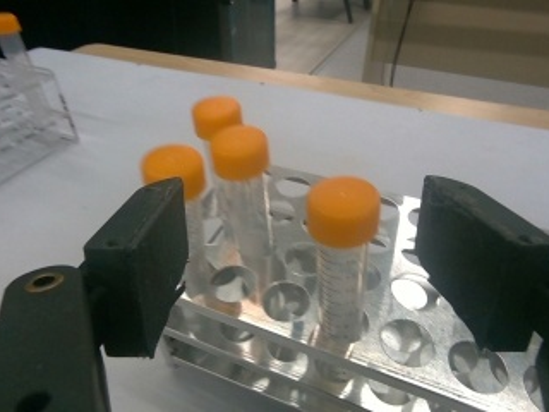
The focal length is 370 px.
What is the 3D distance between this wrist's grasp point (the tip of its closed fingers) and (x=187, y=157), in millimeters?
47

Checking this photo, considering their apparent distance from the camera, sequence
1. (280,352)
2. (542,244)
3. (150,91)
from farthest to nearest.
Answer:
(150,91)
(280,352)
(542,244)

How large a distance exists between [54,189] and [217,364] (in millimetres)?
232

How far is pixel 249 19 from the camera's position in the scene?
5.820 feet

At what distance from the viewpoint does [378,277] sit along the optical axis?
15.4 cm

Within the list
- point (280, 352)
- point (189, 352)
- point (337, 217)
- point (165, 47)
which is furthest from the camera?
point (165, 47)

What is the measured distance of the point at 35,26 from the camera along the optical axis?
1139mm

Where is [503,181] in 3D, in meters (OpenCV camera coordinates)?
(0.202, -0.022, 0.327)

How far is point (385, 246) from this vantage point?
167 millimetres

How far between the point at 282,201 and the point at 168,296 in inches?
4.44

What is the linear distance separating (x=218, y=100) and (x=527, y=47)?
153.4cm

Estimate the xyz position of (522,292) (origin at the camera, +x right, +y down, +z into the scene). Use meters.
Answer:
(0.048, 0.017, 0.072)

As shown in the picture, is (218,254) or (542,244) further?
(218,254)

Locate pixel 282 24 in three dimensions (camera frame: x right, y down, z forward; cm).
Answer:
(6.5, -155.7, 319.6)

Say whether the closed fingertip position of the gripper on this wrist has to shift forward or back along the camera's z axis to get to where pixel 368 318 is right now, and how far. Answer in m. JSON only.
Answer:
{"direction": "forward", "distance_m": 0.026}

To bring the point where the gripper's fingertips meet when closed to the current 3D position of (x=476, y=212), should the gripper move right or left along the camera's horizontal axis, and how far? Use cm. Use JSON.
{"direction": "right", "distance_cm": 3.4}

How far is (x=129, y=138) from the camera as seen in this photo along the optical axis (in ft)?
1.268

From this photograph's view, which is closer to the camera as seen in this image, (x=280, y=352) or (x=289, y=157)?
(x=280, y=352)

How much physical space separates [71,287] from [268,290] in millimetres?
94

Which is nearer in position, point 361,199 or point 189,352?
point 361,199

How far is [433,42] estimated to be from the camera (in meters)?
1.382

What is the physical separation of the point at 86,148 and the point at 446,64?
1.428 m

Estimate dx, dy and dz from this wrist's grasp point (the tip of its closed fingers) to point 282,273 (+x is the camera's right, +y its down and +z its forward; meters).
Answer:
(-0.006, 0.022, 0.043)

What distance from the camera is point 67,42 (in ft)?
4.124

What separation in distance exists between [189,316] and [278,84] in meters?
0.435

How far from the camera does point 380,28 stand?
145.0 centimetres

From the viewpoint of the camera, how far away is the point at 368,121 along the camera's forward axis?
16.19 inches
